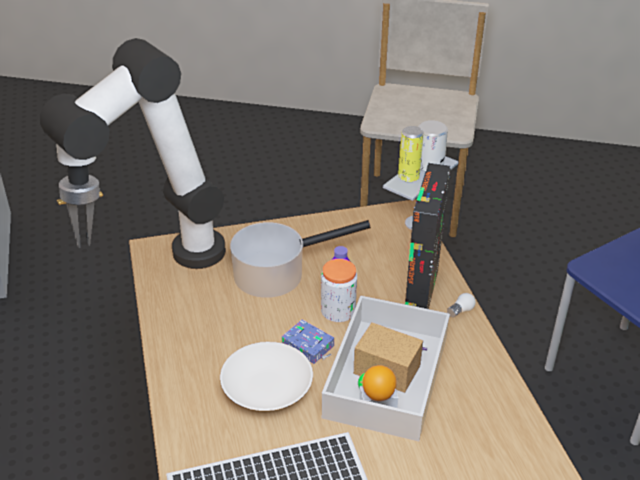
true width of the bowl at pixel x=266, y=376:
0.19 meters
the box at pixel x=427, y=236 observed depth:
1.81 meters
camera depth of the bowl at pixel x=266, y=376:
1.83 meters
